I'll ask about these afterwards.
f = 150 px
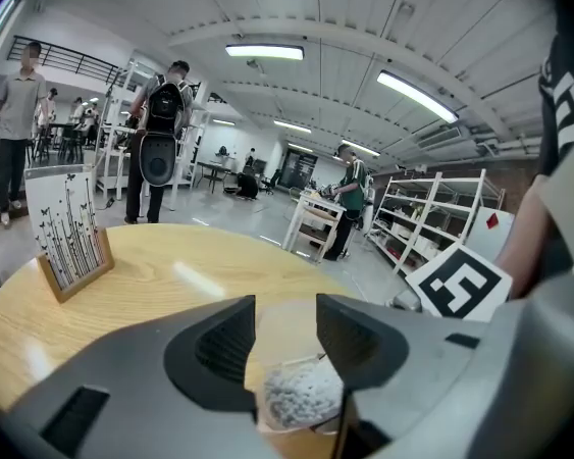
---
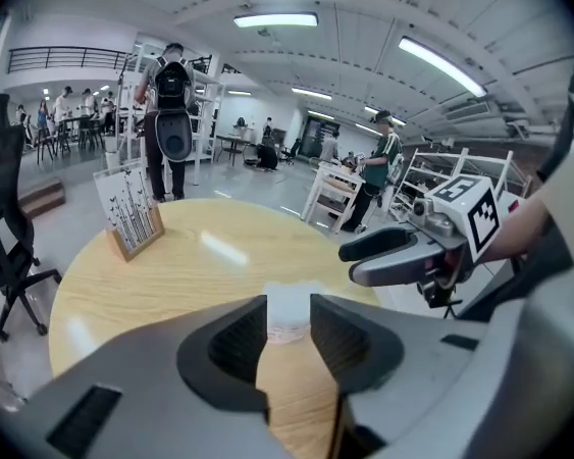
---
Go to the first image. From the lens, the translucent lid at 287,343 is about 0.18 meters away.
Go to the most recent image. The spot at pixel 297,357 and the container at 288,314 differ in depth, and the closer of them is the container at 288,314.
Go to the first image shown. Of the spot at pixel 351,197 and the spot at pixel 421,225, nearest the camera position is the spot at pixel 351,197.
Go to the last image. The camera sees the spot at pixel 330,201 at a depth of 1.80 meters.
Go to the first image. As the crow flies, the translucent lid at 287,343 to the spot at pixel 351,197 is 1.97 meters.
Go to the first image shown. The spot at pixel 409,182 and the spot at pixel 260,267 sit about 4.15 meters from each other.
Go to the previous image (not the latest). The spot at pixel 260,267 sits 0.31 meters from the camera.
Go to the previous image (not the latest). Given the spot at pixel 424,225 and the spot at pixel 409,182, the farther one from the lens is the spot at pixel 409,182.
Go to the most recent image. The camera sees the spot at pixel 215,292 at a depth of 0.22 meters.
